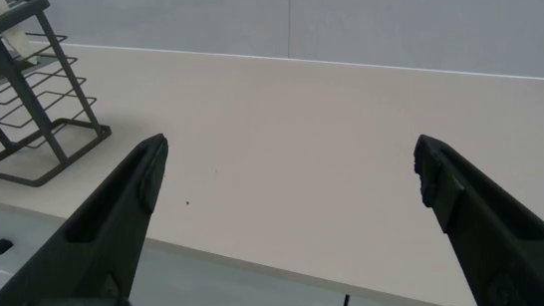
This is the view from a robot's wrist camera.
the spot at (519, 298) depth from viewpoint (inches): 2.8
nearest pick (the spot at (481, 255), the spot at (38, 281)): spot at (38, 281)
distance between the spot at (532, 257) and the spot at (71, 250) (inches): 3.9
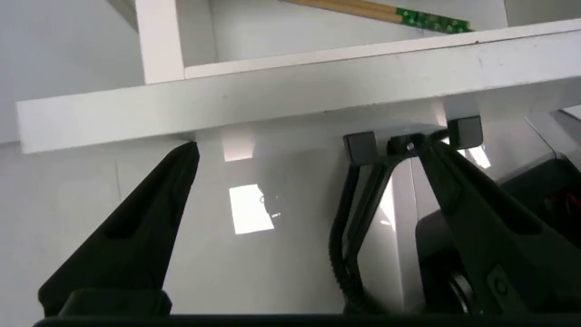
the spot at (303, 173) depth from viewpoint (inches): 23.9
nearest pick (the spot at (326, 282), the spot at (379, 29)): spot at (379, 29)
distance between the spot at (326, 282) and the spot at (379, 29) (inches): 19.3
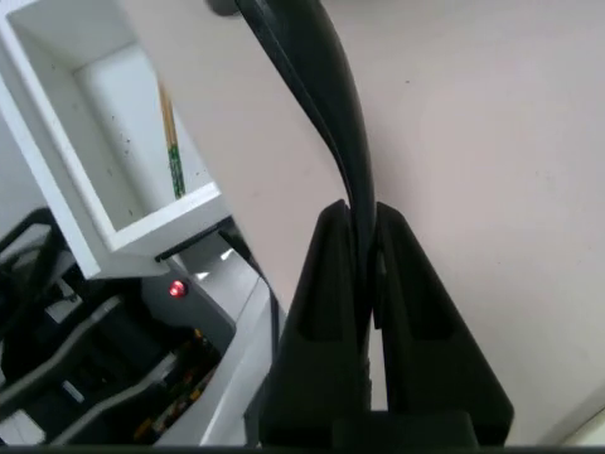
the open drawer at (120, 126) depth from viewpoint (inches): 24.9
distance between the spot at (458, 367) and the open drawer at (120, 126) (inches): 26.0
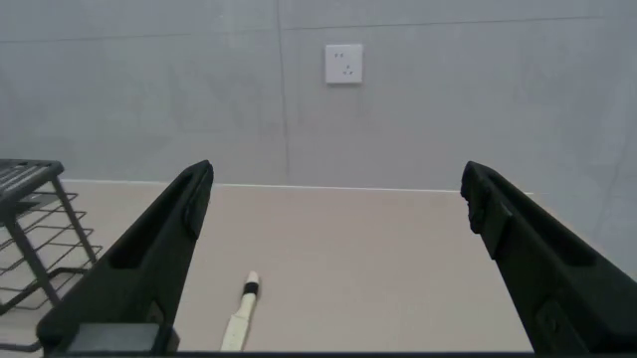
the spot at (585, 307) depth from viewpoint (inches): 2.5
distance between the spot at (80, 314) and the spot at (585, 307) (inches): 3.9
